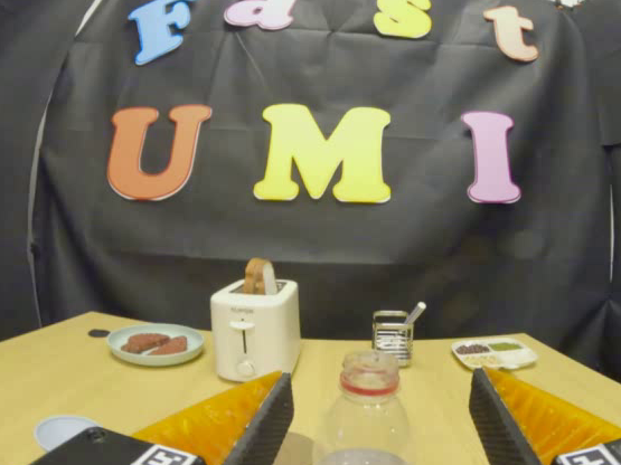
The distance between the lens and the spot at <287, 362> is 56.9 cm.
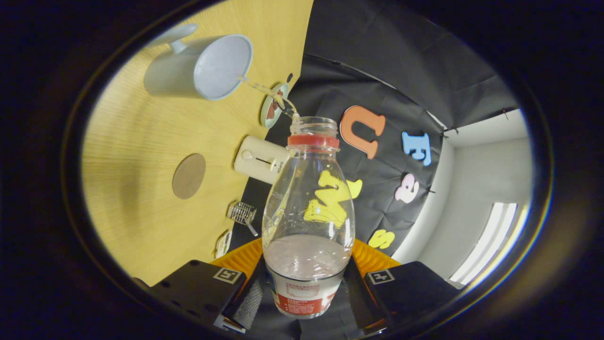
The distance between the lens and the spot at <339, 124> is 81.8 cm.
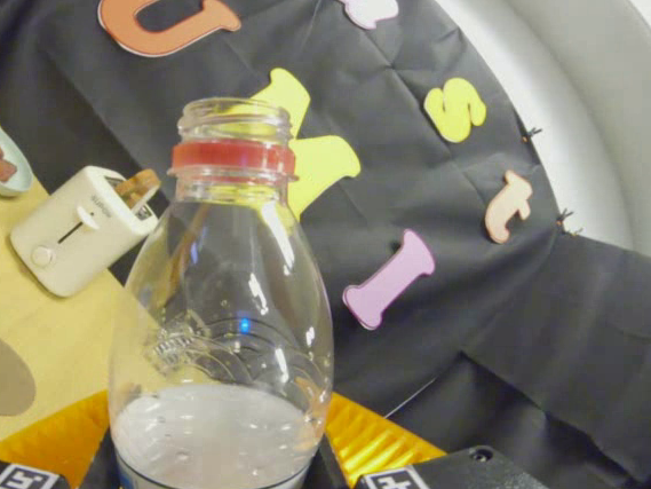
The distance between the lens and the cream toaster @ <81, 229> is 37.3 cm.
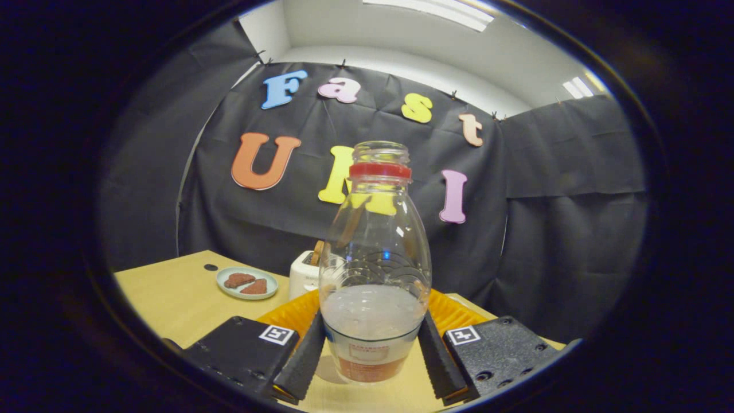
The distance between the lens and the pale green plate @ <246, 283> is 44.0 cm.
